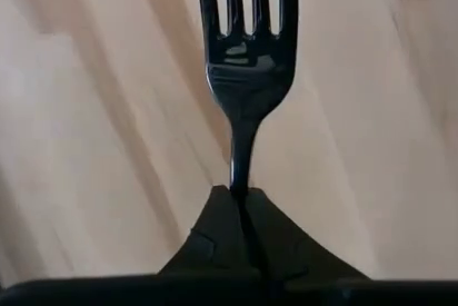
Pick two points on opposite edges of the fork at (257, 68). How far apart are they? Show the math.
Physical span ≈ 2.5 cm
Edge pixels: (206, 72), (294, 66)
Span in pixels = √((294 - 206)² + (72 - 66)²) = 88 px
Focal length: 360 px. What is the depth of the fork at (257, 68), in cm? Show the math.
Depth = focal length · physical span / span in pixels = 360 · 2.5 / 88 = 10.2 cm
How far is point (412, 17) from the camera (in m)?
0.172
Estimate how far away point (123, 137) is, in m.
0.177
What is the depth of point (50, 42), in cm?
17.3
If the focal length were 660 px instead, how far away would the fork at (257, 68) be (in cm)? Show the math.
Depth = focal length · physical span / span in pixels = 660 · 2.5 / 88 = 18.8 cm
